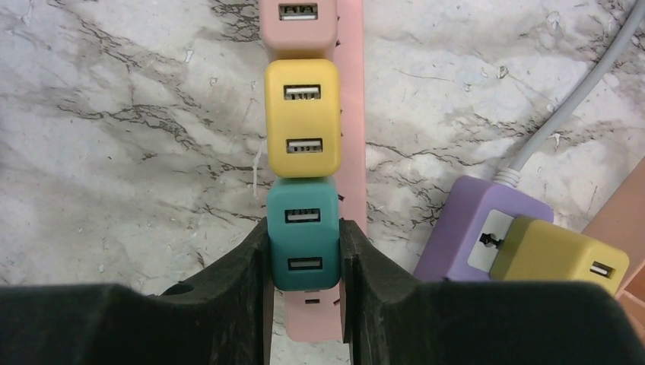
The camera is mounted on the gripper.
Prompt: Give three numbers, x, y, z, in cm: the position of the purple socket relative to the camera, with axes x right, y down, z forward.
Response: [8.1, 2.4, 17.7]

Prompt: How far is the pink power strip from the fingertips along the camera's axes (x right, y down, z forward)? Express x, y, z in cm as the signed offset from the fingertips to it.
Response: [2.0, -3.8, 1.3]

